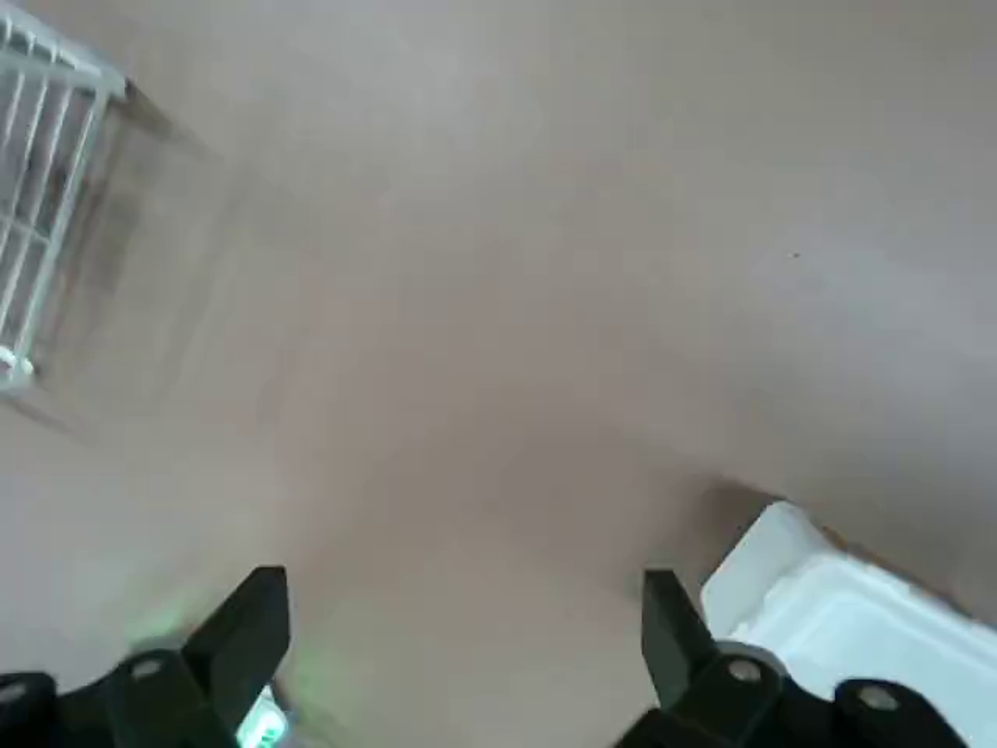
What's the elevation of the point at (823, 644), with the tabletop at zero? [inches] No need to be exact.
5
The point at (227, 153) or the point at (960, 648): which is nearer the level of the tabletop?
point at (227, 153)
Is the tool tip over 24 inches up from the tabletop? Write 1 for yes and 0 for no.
0
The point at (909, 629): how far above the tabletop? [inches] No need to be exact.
5
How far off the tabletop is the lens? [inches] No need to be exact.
21
